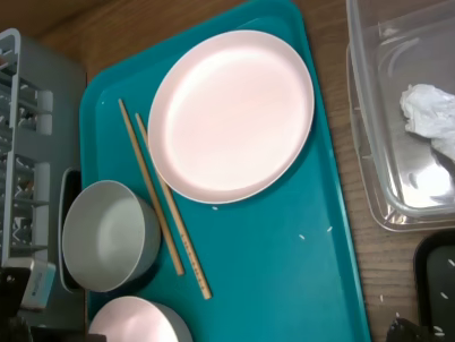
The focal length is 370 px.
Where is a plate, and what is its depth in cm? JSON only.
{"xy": [233, 105], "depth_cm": 39.6}
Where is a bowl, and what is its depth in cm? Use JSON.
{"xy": [110, 237], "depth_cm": 44.8}
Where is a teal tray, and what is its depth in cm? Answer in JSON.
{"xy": [278, 327], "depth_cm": 34.0}
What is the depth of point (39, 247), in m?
0.420
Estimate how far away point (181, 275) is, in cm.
39.5
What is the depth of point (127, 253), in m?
0.433
